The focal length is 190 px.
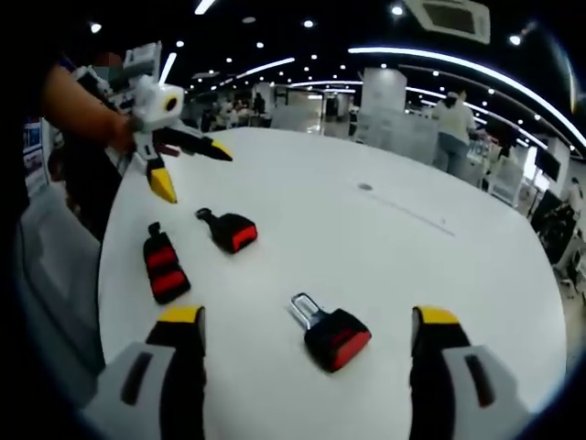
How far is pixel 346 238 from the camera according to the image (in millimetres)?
300

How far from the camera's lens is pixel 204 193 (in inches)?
16.63

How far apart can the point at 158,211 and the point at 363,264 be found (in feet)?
1.40

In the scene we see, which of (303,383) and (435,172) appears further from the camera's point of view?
(435,172)

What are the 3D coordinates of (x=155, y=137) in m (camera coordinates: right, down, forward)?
(-0.219, -0.133, 0.211)

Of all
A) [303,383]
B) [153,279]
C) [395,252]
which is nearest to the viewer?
[303,383]

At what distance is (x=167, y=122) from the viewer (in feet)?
0.70

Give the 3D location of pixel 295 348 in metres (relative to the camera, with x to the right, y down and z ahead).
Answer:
(-0.004, 0.117, 0.158)

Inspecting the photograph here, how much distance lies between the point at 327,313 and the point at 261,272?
0.10 meters

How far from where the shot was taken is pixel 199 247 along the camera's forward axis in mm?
267

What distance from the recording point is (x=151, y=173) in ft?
0.58

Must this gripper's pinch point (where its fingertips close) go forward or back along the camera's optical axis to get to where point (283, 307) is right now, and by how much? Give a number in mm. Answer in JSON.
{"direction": "forward", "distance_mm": 72}

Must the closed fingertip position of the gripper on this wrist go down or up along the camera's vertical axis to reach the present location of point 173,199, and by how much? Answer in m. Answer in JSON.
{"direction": "up", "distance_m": 0.091}

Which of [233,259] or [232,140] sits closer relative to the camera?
[233,259]

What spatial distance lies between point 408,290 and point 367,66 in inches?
240.63

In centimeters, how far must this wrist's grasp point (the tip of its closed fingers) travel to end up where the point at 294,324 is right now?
6.8

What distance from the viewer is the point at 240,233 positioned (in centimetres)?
25.4

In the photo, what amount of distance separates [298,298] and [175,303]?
5.90 inches

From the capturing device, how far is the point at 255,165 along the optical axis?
1.960 feet

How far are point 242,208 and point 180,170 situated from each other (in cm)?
41.1

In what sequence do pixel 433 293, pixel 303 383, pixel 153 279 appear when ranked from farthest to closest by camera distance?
pixel 433 293 → pixel 153 279 → pixel 303 383

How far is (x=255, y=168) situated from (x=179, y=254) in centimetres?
39.2

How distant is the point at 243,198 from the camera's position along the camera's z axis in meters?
0.40

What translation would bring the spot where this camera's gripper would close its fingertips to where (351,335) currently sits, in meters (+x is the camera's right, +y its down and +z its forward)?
(0.040, 0.033, 0.018)

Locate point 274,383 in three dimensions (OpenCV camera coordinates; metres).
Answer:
(-0.022, 0.138, 0.127)

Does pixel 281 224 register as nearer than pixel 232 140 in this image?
Yes

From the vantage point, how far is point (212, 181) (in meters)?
0.48
